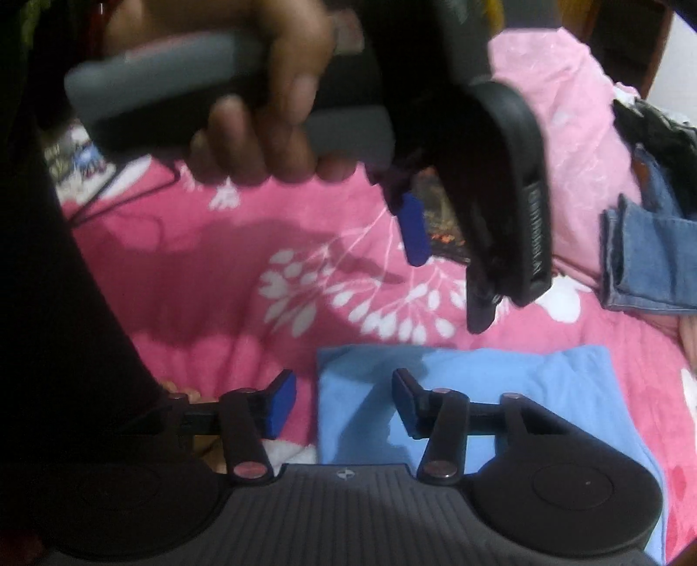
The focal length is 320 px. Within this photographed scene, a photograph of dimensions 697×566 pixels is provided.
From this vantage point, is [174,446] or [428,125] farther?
[428,125]

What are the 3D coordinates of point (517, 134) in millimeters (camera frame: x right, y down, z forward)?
(48, -45, 73)

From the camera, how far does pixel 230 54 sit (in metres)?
0.07

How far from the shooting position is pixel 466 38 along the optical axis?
6.8cm

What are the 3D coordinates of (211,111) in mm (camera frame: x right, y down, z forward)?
(-41, -56, 81)

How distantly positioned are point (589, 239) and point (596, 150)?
0.393ft

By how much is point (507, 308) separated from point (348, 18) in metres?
0.21

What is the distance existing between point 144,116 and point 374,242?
0.19m

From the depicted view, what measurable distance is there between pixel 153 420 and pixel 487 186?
123 mm

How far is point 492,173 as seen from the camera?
0.09 meters

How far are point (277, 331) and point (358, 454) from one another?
9.1cm

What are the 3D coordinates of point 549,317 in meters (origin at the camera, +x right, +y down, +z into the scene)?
(0.169, 0.017, 0.232)

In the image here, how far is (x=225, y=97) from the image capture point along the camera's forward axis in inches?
3.10

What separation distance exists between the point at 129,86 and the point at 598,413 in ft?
1.02

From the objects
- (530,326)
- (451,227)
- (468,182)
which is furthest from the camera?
(451,227)

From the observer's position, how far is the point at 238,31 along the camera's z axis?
67mm

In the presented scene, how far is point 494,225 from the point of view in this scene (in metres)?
0.10

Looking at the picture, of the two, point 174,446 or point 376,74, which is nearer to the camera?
point 174,446

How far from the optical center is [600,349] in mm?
220

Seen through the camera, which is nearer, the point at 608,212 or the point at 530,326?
the point at 530,326

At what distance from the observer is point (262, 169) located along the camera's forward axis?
99 millimetres

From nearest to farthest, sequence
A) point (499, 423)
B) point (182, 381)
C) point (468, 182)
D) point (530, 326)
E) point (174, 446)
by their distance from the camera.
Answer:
point (174, 446) < point (499, 423) < point (468, 182) < point (182, 381) < point (530, 326)

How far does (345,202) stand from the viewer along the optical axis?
0.27m
